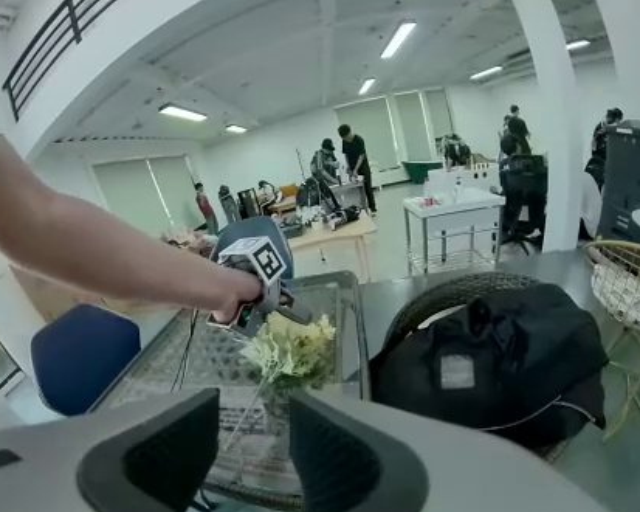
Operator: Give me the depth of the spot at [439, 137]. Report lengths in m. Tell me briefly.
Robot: Somewhere near 6.42 metres.
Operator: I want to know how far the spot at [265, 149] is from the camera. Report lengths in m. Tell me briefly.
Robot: Maybe 6.17 metres.
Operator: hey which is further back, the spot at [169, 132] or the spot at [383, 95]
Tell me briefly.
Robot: That would be the spot at [383, 95].
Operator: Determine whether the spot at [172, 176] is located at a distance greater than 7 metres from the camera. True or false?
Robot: False
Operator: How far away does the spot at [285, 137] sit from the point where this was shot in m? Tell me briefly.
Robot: 6.12 metres, roughly.
